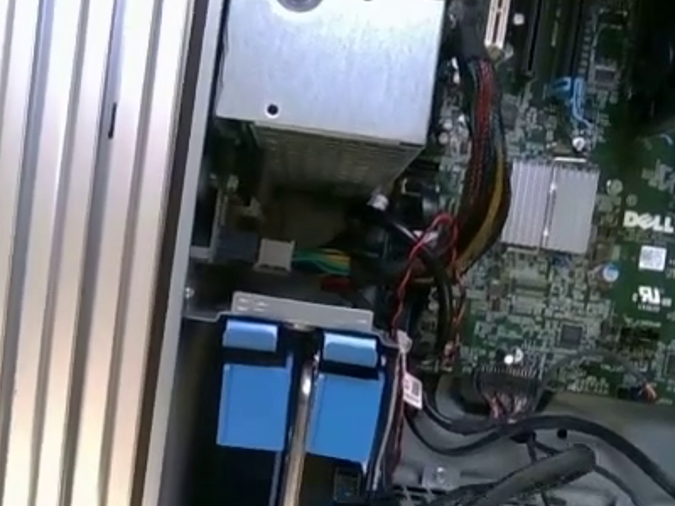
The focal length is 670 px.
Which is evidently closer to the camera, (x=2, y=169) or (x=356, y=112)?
(x=356, y=112)

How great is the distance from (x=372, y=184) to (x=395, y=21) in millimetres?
94

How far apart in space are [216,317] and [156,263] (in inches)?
6.42

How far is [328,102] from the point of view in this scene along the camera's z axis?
199mm

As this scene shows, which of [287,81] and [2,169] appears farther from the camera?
[2,169]

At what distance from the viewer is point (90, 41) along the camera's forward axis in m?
0.359

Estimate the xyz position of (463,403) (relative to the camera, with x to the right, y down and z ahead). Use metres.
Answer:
(0.065, 0.079, 0.347)

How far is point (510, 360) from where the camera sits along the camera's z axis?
1.104 ft

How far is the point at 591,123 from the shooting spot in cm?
35.1

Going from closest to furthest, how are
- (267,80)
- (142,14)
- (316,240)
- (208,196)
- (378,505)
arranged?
(378,505)
(267,80)
(208,196)
(316,240)
(142,14)

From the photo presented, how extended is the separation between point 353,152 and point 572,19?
192 mm

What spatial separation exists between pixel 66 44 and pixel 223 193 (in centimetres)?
19.6

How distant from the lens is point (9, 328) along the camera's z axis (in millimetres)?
346

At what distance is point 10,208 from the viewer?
35.0cm

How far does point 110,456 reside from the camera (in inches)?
13.67

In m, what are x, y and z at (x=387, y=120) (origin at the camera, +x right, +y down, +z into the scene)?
(0.014, -0.038, 0.200)

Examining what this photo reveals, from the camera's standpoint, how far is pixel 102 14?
36.0 cm

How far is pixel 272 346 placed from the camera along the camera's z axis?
200 mm

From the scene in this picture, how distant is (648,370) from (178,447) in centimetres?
25.5

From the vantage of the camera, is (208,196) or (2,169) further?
(2,169)

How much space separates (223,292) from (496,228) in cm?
12.1

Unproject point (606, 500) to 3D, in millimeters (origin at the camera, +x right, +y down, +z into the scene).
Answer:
(146, 134, 359)

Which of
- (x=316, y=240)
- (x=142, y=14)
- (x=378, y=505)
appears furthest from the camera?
(x=142, y=14)
